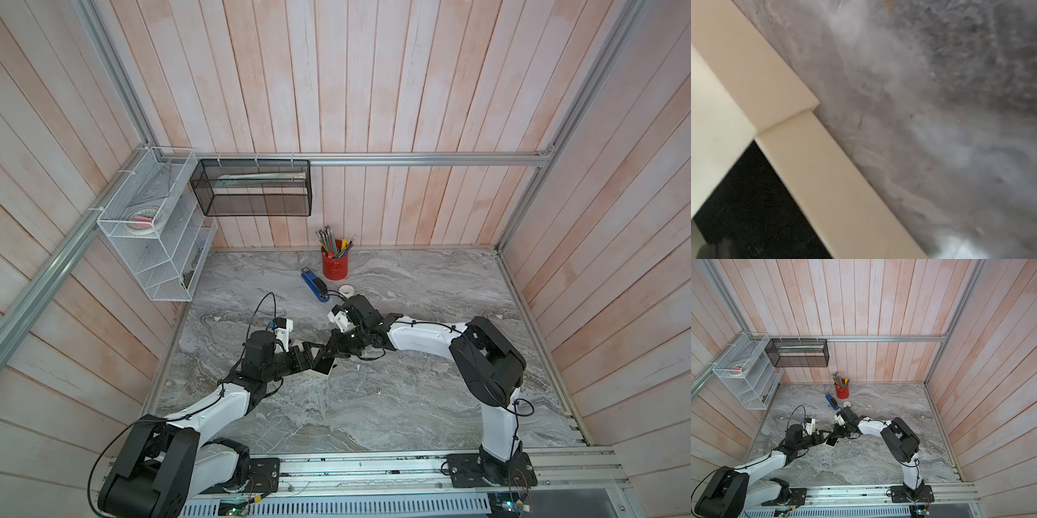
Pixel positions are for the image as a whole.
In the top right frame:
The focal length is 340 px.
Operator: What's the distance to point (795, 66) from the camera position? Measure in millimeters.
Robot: 125 mm
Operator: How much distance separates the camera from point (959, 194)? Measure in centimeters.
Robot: 11.5 cm
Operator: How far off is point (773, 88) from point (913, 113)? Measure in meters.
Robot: 0.042 m
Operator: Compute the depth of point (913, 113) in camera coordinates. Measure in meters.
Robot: 0.113 m
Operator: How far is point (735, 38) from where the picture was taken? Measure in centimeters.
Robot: 11.3 cm
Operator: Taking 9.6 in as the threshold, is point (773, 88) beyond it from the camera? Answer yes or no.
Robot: No
